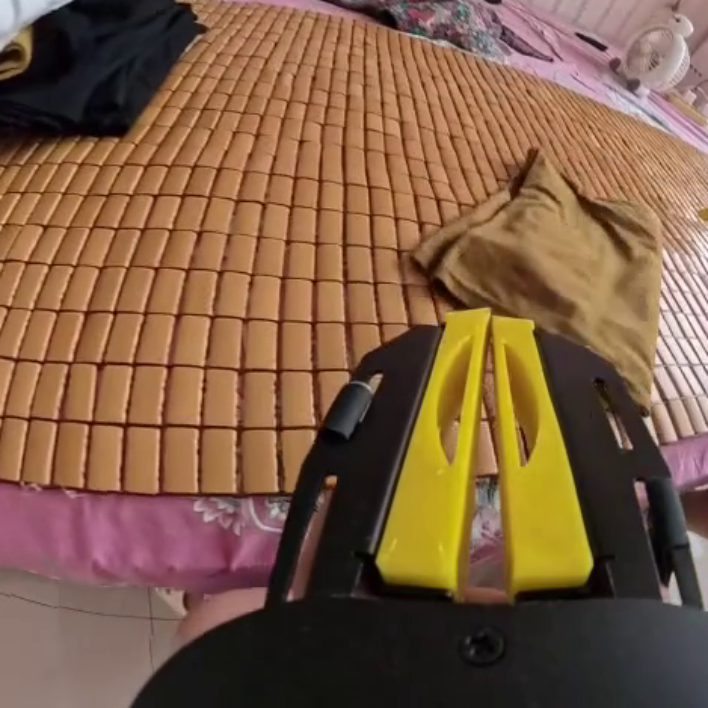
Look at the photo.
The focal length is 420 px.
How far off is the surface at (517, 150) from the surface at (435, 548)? Around 55.2 centimetres, point to point.
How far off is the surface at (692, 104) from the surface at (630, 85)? Around 35.4 centimetres, point to point.
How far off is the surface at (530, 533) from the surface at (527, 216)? Around 40.8 centimetres, point to point.
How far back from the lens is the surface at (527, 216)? Roughly 40.1 centimetres from the viewpoint.
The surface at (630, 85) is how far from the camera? 91.6 centimetres or so.
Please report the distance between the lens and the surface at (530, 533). 6.4 centimetres.
